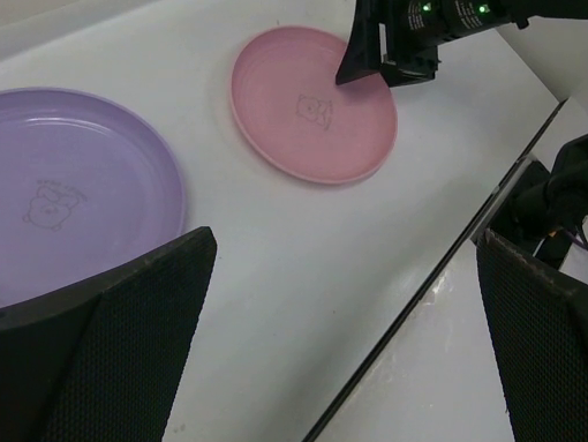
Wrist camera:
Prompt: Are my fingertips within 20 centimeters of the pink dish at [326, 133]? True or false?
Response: false

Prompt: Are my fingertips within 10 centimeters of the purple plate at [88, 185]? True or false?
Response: false

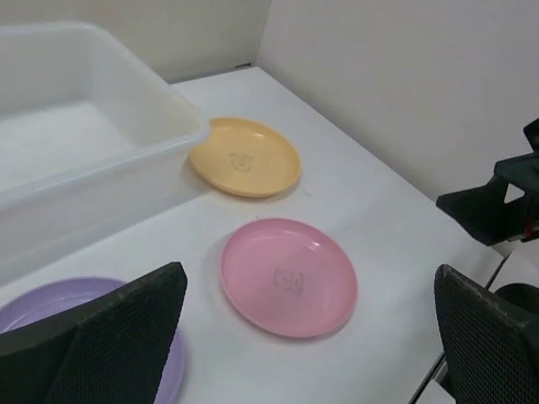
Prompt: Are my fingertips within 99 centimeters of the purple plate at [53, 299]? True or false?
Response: true

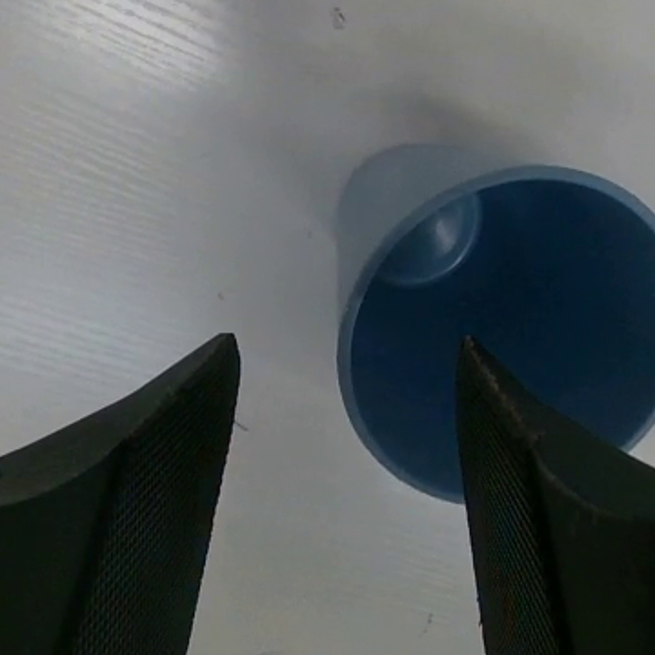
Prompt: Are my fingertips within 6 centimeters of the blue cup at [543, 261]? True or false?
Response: false

